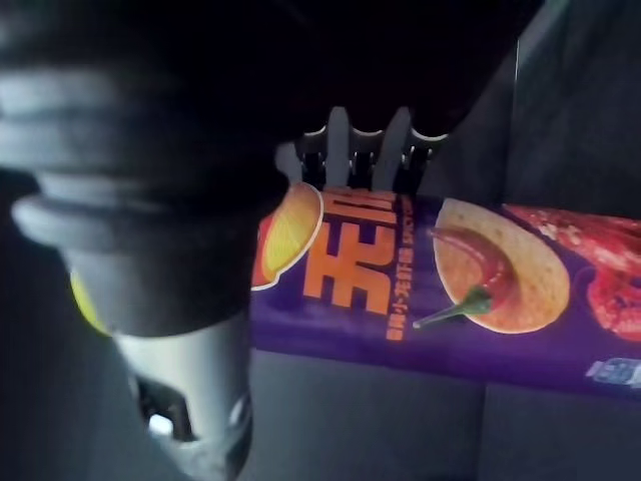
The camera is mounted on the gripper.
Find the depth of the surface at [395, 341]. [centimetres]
8.6

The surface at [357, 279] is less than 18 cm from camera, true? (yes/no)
yes

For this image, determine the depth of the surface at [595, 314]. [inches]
3.2

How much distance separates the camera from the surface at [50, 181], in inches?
1.8

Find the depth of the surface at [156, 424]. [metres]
0.070

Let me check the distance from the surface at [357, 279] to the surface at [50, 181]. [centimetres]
7.1

